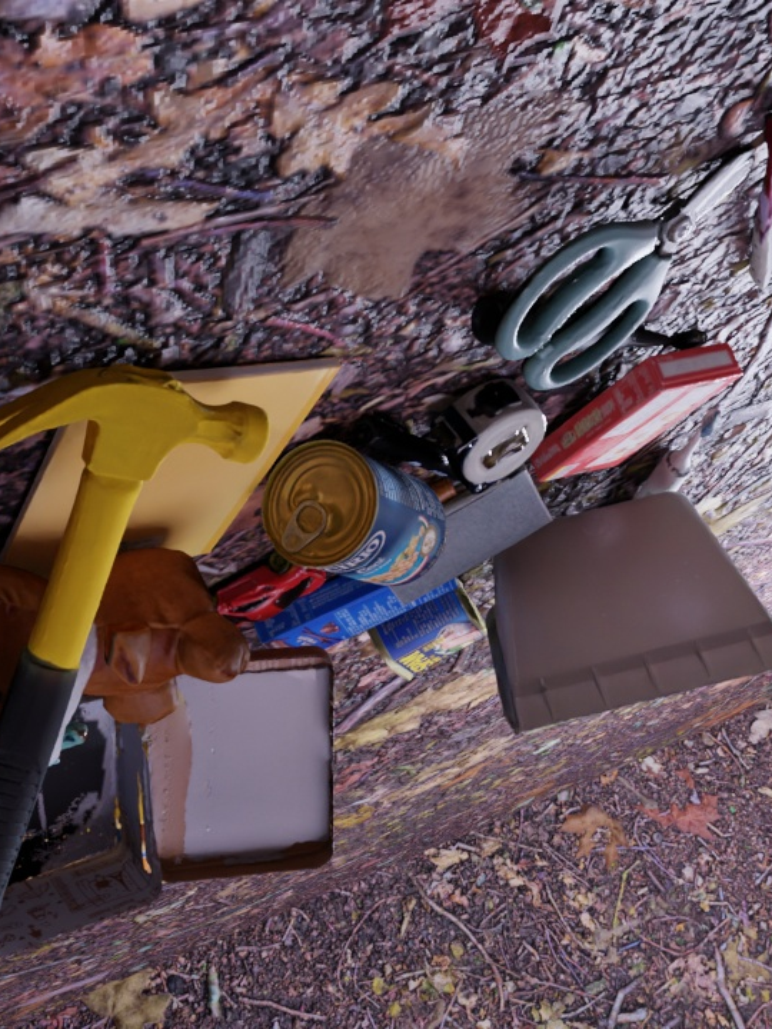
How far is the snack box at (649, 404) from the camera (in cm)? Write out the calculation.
Opposite edges: (535, 478), (729, 345)
Real span ≈ 16.0 cm
Span in the image = √((729 − 535)² + (478 − 345)²) = 235 px
Focal length ≈ 1310 px
Distance from the camera = focal length × real span ÷ span in the image = 1310 × 16.0 ÷ 235 = 89.2 cm
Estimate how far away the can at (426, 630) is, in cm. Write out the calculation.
Opposite edges: (381, 658), (474, 605)
Real span ≈ 9.1 cm
Span in the image = √((474 − 381)² + (658 − 605)²) = 107 px
Distance from the camera = focal length × real span ÷ span in the image = 1310 × 9.1 ÷ 107 = 111.4 cm
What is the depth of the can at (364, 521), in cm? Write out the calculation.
Opposite edges: (264, 491), (444, 532)
Real span ≈ 11.3 cm
Span in the image = √((444 − 264)² + (532 − 491)²) = 185 px
Distance from the camera = focal length × real span ÷ span in the image = 1310 × 11.3 ÷ 185 = 80.0 cm
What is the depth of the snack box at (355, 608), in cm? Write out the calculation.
Opposite edges: (254, 628), (457, 583)
Real span ≈ 16.4 cm
Span in the image = √((457 − 254)² + (628 − 583)²) = 208 px
Distance from the camera = focal length × real span ÷ span in the image = 1310 × 16.4 ÷ 208 = 103.3 cm
